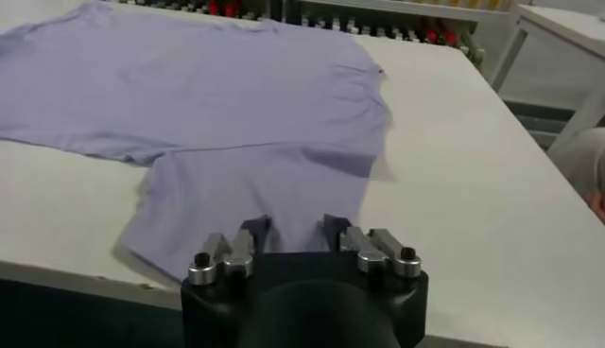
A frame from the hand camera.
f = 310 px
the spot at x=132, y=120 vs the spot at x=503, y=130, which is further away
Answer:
spot at x=503, y=130
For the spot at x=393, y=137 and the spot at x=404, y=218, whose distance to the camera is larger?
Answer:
spot at x=393, y=137
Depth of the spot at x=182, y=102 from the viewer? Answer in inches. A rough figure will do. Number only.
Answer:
13
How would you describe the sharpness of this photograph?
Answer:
The photograph is somewhat soft and lacks fine detail.
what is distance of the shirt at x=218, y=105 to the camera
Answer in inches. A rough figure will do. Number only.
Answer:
13
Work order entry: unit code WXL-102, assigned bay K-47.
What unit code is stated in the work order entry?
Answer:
The stated unit code is WXL-102.
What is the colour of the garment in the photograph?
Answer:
The garment is light purple.
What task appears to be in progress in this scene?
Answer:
The gripper appears to be handling a shirt laid on a table, possibly in order to fold or flatten it.
